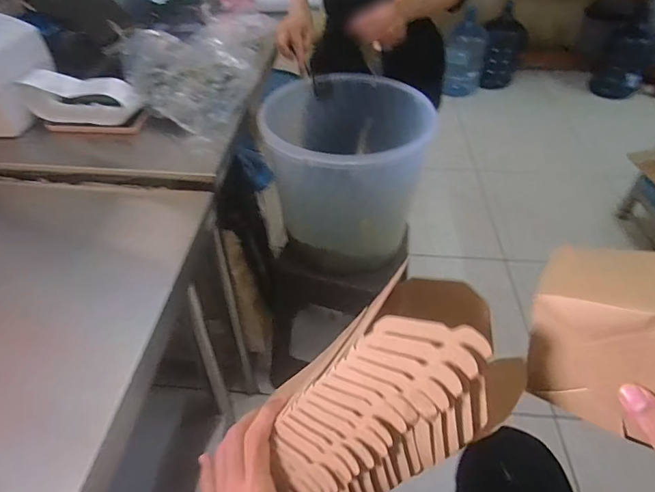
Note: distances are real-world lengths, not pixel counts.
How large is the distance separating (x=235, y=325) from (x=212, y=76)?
1.879 ft

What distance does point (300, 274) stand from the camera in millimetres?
976

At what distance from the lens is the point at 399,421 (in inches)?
12.03

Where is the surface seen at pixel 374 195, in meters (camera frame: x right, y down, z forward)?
(0.091, -0.099, 0.822)

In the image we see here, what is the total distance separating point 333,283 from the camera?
3.195ft

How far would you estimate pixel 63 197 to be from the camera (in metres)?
0.749

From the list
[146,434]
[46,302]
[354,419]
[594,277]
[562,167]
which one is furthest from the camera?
[562,167]

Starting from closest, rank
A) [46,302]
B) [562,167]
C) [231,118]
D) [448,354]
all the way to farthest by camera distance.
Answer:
[448,354]
[46,302]
[231,118]
[562,167]

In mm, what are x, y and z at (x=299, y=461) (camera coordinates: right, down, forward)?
(-22, 172, 354)

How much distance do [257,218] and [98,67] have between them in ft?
1.715

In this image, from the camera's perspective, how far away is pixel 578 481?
3.566 feet

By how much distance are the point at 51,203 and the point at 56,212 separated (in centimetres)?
1.7

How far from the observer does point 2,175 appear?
0.687 metres

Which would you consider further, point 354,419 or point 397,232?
point 397,232

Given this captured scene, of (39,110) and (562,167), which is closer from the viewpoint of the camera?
(39,110)

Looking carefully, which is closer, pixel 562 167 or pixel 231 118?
pixel 231 118

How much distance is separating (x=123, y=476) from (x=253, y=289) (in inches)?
17.94

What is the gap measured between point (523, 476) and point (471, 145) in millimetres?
1952

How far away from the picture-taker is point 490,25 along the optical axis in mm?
2420

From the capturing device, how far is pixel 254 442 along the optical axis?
36.1 centimetres

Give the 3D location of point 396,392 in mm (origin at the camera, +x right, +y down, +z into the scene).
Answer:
(48, 101, 303)

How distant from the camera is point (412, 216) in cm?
168.4

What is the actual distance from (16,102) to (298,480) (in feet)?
2.473
